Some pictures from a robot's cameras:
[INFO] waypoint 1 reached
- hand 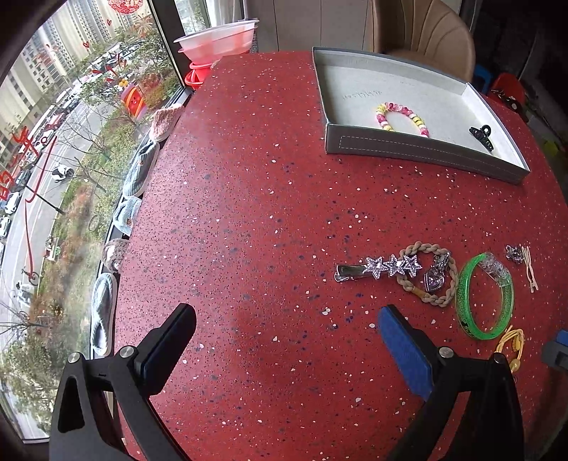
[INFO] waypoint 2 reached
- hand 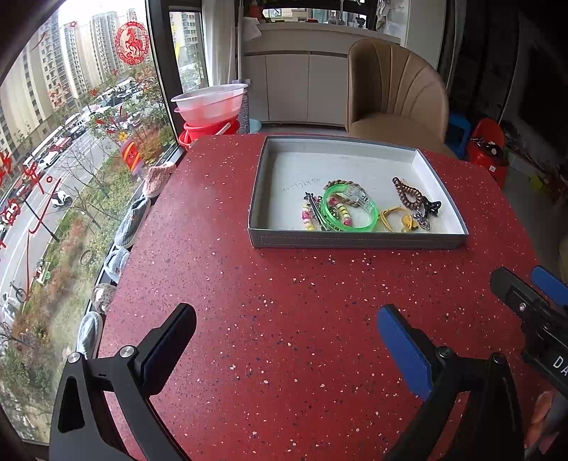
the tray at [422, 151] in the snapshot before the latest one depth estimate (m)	0.16
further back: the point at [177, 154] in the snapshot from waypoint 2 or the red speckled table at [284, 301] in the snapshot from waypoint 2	point at [177, 154] in the snapshot from waypoint 2
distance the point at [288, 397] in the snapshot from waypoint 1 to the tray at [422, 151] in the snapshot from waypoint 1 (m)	0.23
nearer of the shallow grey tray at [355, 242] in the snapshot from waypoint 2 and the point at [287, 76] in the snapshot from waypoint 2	shallow grey tray at [355, 242] in the snapshot from waypoint 2
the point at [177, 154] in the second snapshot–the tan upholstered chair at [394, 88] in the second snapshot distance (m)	1.21
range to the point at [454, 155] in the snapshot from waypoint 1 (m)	0.16
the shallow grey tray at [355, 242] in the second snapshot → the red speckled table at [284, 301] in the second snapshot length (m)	0.10
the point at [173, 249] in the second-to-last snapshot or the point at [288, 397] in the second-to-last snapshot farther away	point at [173, 249] in the second-to-last snapshot
